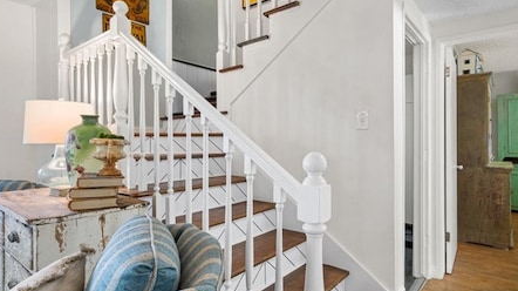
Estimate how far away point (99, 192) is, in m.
1.219
